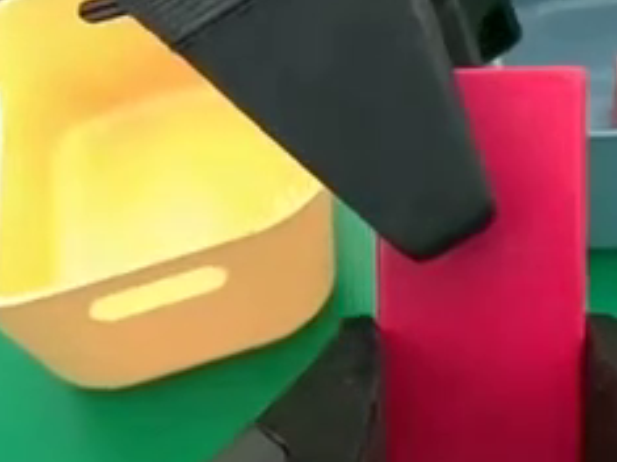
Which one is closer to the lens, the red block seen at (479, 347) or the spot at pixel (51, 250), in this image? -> the red block seen at (479, 347)
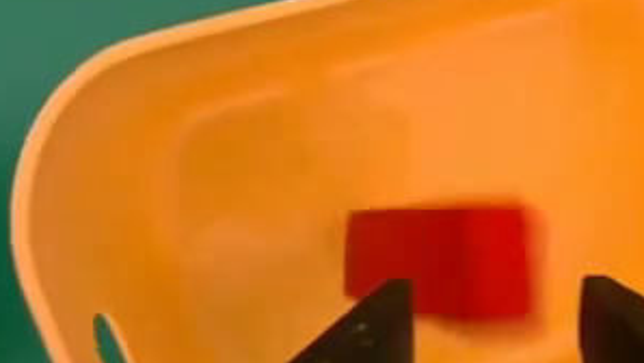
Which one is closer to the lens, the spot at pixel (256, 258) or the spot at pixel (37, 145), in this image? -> the spot at pixel (37, 145)
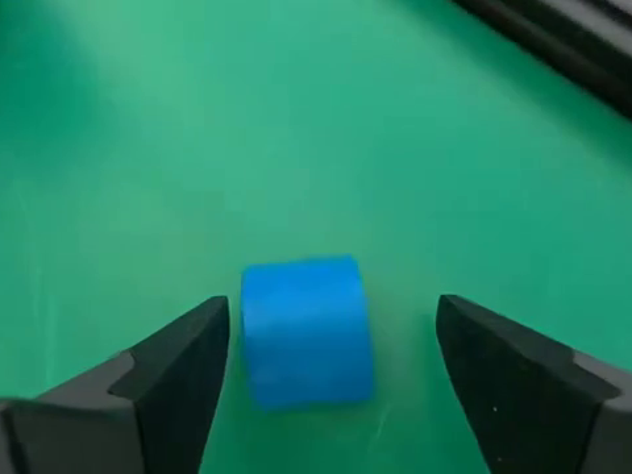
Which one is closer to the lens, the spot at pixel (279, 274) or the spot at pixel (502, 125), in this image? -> the spot at pixel (279, 274)
